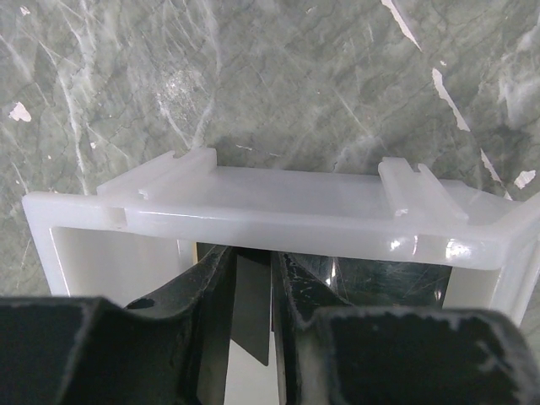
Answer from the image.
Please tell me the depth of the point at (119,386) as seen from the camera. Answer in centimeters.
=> Roughly 3.6 centimeters from the viewpoint.
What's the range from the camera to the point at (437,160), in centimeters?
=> 14.9 centimeters from the camera.
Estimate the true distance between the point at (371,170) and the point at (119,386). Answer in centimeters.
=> Roughly 14.3 centimeters.
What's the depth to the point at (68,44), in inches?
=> 6.5 inches.
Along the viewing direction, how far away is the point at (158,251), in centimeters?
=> Estimated at 17.2 centimeters.
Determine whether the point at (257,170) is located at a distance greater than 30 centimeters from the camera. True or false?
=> false
